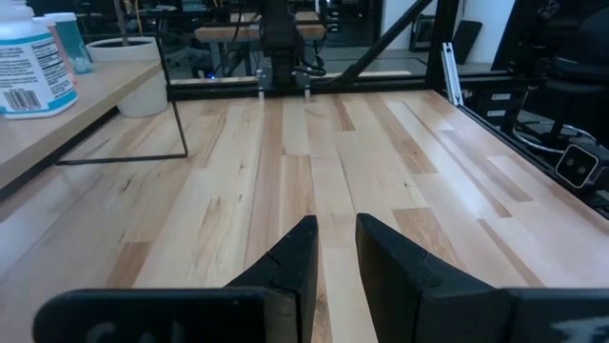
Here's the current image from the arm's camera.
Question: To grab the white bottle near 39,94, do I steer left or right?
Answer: Left, judging by the image.

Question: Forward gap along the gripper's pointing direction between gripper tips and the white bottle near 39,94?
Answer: 0.141 metres along the approach axis.

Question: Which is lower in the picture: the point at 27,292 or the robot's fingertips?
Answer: The point at 27,292 is lower in the picture.

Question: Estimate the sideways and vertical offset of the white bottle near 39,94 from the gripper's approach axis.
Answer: The gripper should go 0.215 metres left and 0.033 metres up.

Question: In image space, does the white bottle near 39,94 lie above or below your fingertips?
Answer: The white bottle near 39,94 appears above the fingertips in the image.

